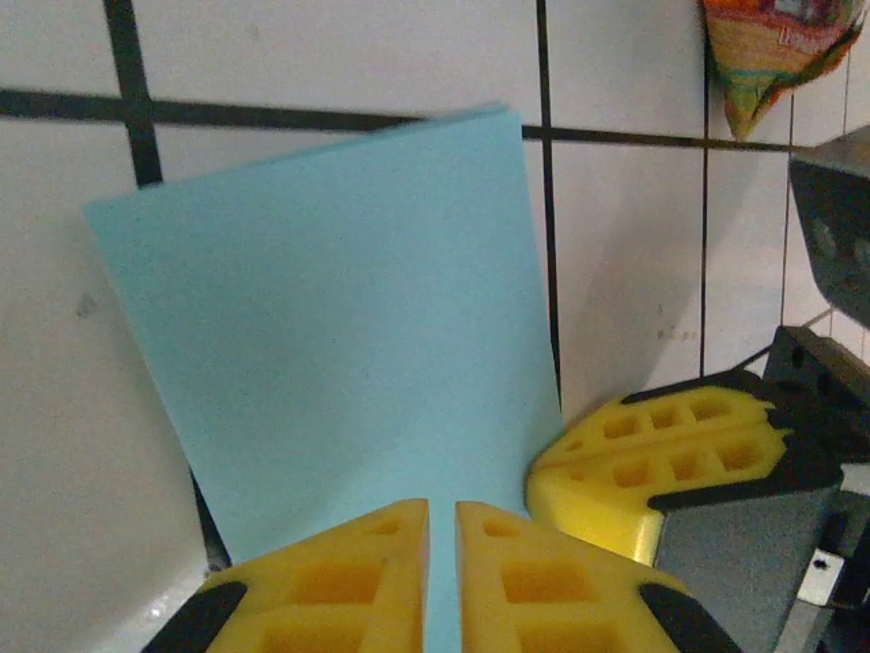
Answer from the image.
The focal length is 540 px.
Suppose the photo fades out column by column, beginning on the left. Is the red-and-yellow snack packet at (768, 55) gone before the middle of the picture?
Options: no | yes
no

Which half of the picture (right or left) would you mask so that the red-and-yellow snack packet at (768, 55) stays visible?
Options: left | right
left

